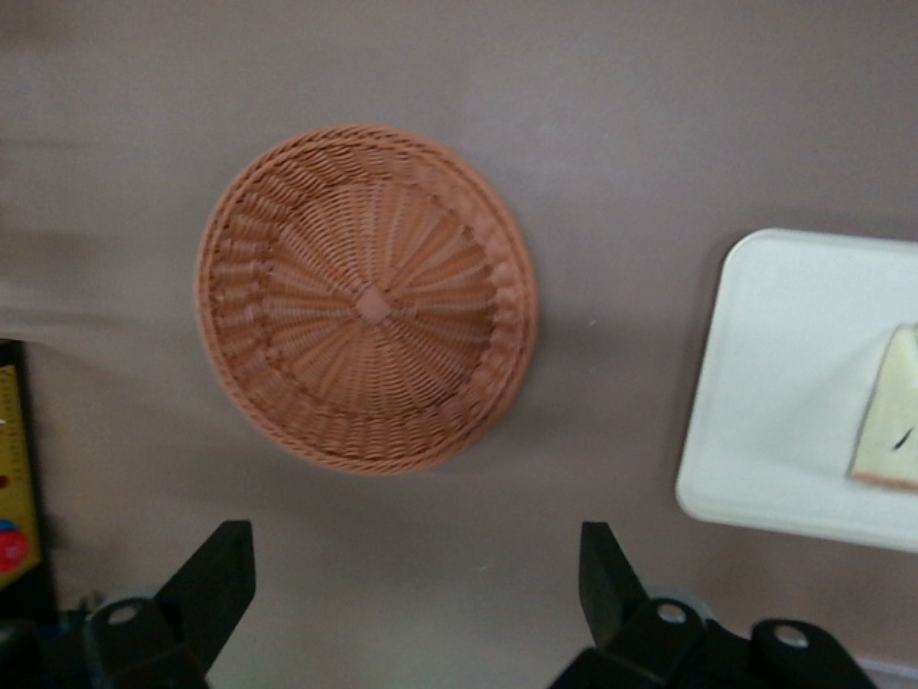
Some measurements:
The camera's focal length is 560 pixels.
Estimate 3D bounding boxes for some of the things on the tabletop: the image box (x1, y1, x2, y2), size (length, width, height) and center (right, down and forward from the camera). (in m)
- brown wicker basket: [197, 126, 536, 474], [0.282, 0.281, 0.058], [-0.079, -0.034, 0.490] m

